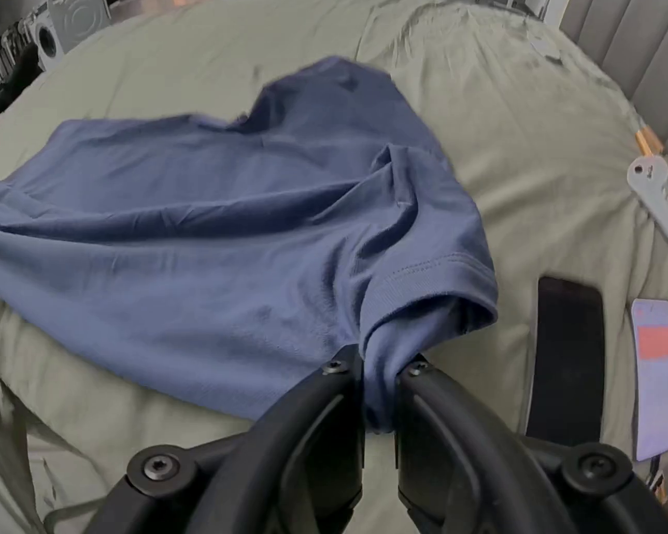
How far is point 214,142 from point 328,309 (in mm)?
221

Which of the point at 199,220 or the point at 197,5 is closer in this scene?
the point at 199,220

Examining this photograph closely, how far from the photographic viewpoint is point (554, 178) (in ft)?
0.833

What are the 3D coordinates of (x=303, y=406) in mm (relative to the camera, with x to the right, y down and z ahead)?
(-9, 39, 76)

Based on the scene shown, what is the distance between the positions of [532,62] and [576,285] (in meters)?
0.496

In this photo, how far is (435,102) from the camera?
1.041 feet

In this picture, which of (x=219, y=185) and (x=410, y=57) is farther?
(x=410, y=57)

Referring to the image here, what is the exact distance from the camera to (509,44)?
42.4cm

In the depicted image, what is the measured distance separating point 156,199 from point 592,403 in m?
0.415

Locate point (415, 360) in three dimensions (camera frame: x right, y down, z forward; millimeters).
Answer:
(27, 33, 98)

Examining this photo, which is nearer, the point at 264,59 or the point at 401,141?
the point at 401,141

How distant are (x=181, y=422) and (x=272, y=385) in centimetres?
8.7

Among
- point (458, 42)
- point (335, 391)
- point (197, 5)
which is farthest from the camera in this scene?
point (197, 5)

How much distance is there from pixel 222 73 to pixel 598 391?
23.57 inches

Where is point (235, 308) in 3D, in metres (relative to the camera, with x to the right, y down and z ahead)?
(-0.067, 0.029, 0.195)

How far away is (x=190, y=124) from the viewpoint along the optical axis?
0.294 meters

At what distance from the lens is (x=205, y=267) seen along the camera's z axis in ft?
0.712

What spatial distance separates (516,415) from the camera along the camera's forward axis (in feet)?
0.548

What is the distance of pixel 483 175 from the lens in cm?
25.9

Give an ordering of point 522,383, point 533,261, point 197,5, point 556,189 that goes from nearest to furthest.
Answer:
point 522,383, point 533,261, point 556,189, point 197,5

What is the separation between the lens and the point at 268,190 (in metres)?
0.248

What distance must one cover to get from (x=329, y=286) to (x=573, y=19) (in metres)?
1.025

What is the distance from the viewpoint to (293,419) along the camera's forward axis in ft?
0.233
